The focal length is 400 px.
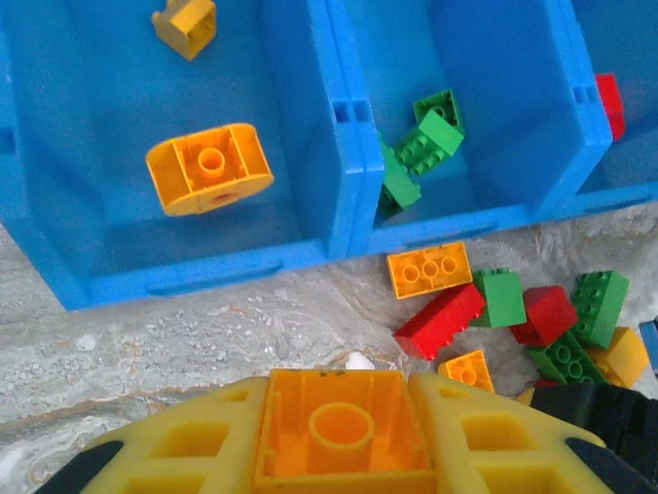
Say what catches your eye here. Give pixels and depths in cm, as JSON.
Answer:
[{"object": "orange brick", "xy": [339, 437], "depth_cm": 8.2}]

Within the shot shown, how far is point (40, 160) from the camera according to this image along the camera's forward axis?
174 millimetres

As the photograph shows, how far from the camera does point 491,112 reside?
0.308 metres

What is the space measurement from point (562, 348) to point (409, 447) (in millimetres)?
297

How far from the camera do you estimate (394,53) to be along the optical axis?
1.122 feet

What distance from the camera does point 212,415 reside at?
72mm

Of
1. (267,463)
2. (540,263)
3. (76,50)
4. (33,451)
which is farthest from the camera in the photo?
(540,263)

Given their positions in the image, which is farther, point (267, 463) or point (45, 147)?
point (45, 147)

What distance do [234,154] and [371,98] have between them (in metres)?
0.154

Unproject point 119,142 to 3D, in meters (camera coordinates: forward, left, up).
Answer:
(0.272, 0.146, 0.071)

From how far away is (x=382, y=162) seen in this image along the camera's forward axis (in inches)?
7.73

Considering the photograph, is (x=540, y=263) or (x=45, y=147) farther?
(x=540, y=263)

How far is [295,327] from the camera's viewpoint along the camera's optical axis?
0.286 meters

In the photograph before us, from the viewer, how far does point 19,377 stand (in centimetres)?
23.8

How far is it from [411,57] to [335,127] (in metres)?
0.195

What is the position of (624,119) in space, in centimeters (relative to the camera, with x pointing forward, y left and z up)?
(36.0, -26.2, 11.5)

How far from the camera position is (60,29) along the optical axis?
24.1 cm

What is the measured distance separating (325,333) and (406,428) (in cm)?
21.3
